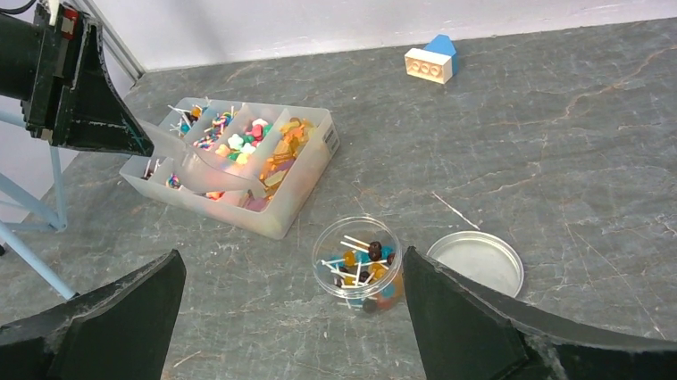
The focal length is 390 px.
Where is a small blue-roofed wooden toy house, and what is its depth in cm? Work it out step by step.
Location: (430, 61)
Edge pixels: (411, 74), (455, 51)
Apparent span = √((455 - 411)² + (74 - 51)²) = 50 px
True span ≈ 6.5 cm
Depth = focal length · true span / apparent span = 390 · 6.5 / 50 = 50.7 cm
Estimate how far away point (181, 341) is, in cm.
43.0
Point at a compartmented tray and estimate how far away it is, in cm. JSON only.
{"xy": [268, 218], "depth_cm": 43.6}
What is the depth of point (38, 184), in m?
0.792
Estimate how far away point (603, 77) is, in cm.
44.2
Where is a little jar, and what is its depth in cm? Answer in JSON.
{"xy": [357, 247], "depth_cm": 39.7}
